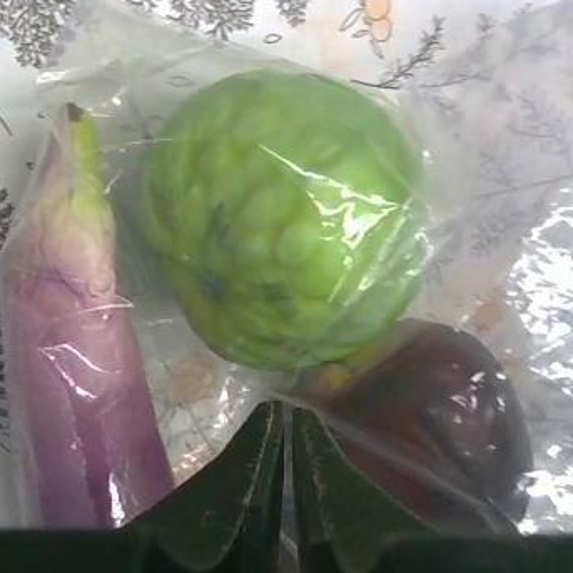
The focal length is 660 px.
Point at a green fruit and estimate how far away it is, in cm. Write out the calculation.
Pixel: (284, 216)
Endpoints: (225, 79), (358, 346)
Span in the image = sqrt((358 - 225)**2 + (346 - 79)**2) = 298 px
Real span ~ 7.0 cm
Distance = focal length * real span / span in the image = 660 * 7.0 / 298 = 15.5 cm
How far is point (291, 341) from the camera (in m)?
0.154
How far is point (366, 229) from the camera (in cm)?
14.7
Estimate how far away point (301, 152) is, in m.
0.143
